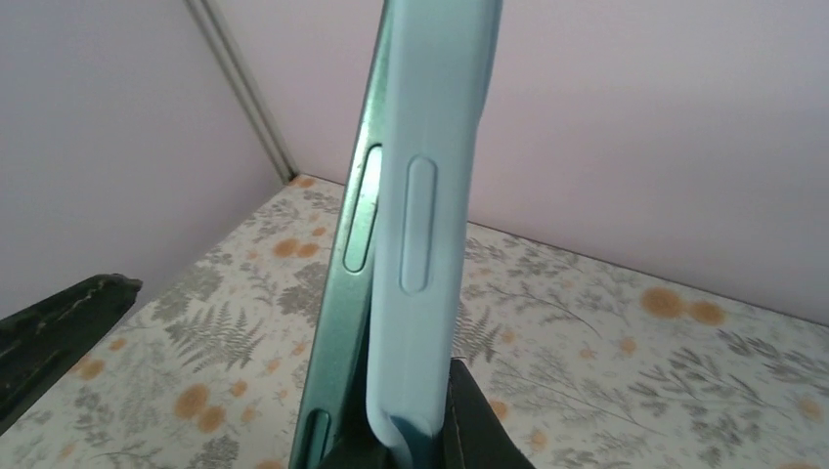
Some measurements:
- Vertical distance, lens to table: 40.0 centimeters
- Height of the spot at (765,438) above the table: 0.0 centimeters
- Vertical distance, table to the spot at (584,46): 24.5 centimeters
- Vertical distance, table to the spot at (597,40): 25.1 centimeters
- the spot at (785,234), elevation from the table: 9.0 centimeters
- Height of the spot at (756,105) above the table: 20.7 centimeters
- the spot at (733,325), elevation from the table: 0.0 centimeters
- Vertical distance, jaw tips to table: 31.1 centimeters
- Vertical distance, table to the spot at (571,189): 8.8 centimeters
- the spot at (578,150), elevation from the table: 14.0 centimeters
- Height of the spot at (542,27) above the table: 26.0 centimeters
